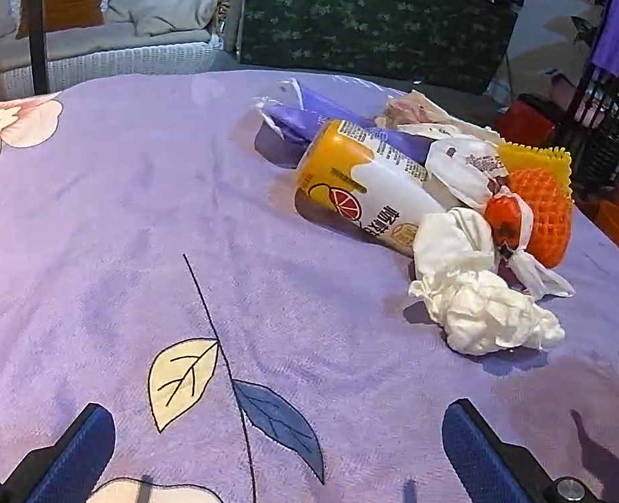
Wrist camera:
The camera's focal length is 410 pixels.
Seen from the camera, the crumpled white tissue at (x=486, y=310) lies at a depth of 0.202 m.
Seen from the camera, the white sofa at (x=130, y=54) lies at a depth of 1.078 m.
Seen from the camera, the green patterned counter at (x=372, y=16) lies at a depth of 2.110 m.
